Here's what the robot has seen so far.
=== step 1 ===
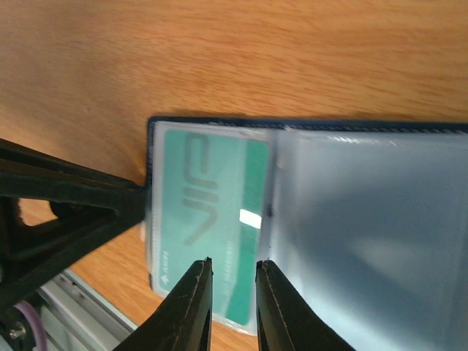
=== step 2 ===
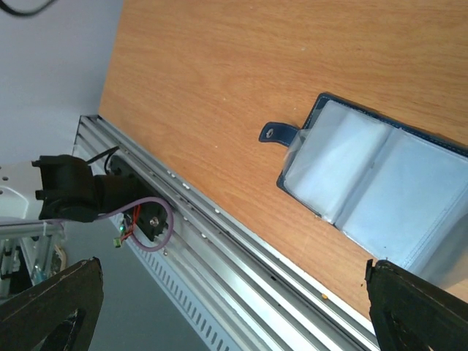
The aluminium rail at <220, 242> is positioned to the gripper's left.
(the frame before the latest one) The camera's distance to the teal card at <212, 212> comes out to 5.2 in.
